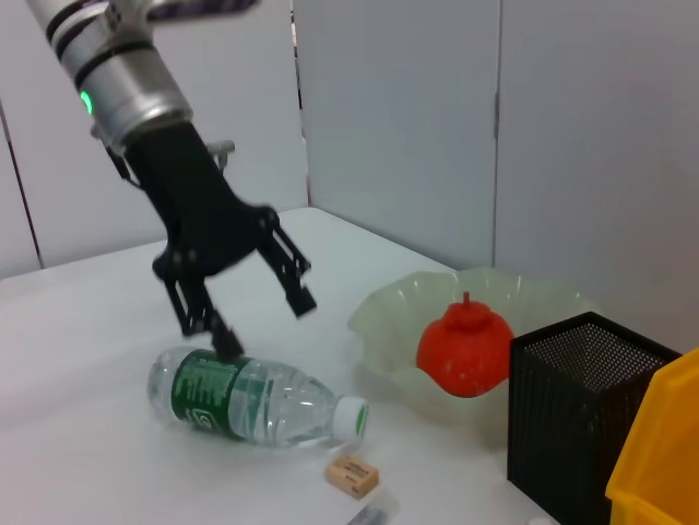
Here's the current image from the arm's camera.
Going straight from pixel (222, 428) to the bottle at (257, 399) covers 3.9 centimetres.
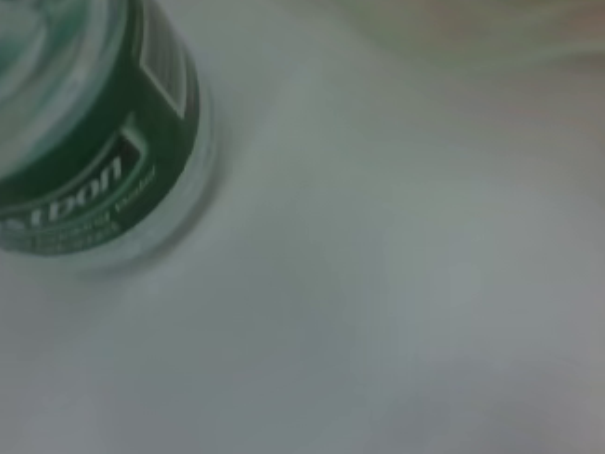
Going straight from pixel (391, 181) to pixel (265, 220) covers 2.9 centimetres.
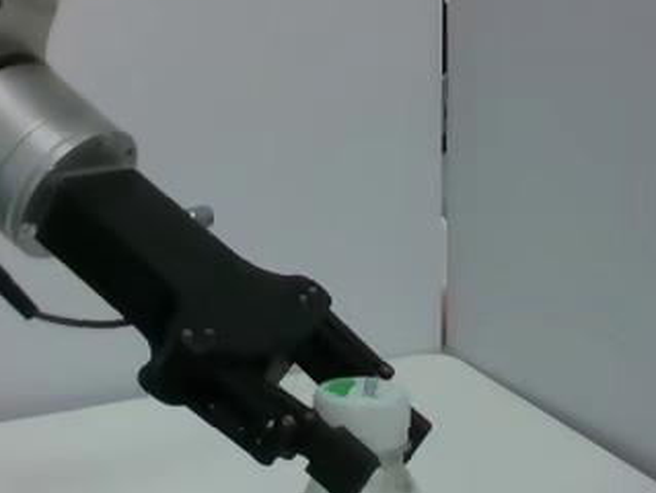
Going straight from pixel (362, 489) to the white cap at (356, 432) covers 2.1 centimetres.
